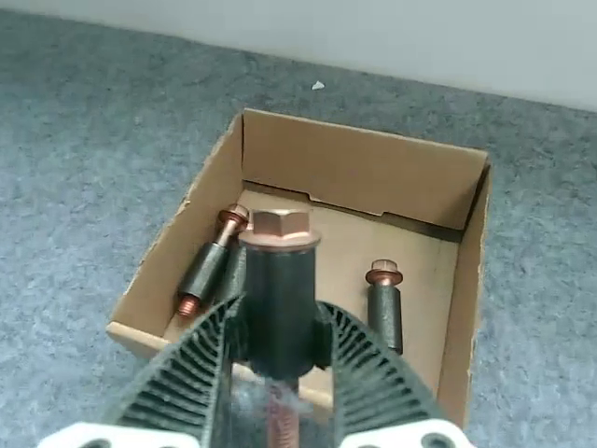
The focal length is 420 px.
Let me know the depth of the box @ (364,172). Measure in m. -> 0.26
Work out how far the surface at (423,137) is from the camera's viewpoint. Measure in m. -> 0.32
Hey, which is nearer the camera, the copper bolt @ (281,229) or the surface at (424,52)? -> copper bolt @ (281,229)
Quick one: depth of the surface at (44,371), in m? -> 0.22
I want to know how far the dark sleeve @ (278,294) is from the camera. Measure in m. -> 0.11
